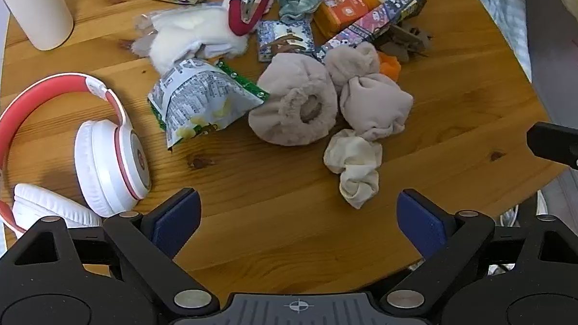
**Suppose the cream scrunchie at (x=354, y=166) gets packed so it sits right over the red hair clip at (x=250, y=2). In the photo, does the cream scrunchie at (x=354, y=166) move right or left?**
Left

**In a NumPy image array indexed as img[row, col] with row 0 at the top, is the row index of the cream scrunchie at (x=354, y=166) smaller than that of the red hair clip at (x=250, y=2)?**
No

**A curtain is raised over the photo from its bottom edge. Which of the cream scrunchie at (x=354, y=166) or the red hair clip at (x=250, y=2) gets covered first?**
The cream scrunchie

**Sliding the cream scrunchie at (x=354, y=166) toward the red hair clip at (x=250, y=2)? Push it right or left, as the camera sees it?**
Left

